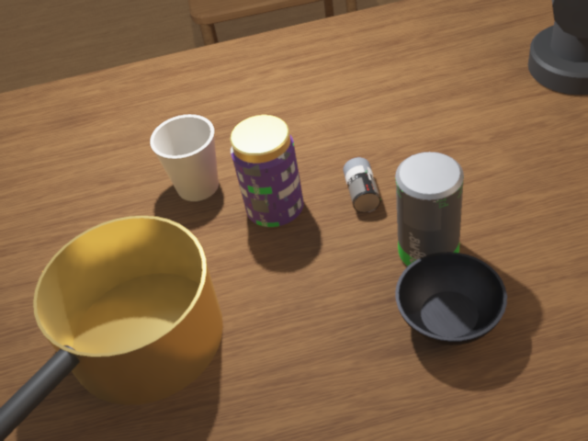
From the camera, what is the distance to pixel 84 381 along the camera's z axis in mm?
706

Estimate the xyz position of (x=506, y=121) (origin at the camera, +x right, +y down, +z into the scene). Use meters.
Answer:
(0.271, -0.126, 0.923)

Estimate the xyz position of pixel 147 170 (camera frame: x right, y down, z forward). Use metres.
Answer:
(-0.192, -0.066, 0.949)

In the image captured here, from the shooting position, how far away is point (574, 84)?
924 millimetres

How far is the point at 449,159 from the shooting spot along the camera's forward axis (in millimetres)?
717

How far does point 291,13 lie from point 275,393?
2107mm

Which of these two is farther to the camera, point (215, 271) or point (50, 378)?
point (215, 271)

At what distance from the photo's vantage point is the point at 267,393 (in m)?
0.71

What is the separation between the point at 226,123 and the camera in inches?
39.08

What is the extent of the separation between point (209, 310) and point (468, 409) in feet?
0.86

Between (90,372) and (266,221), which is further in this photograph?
(266,221)

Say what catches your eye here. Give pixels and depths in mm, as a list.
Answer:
- bowl (451, 298): 749 mm
- jar (266, 170): 778 mm

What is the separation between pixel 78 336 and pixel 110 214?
0.18 metres

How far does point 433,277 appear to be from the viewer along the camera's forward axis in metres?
0.76

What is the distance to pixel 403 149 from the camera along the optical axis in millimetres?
913

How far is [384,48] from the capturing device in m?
1.06

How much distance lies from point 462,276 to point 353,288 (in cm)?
11.5

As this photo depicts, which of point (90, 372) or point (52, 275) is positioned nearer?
point (90, 372)
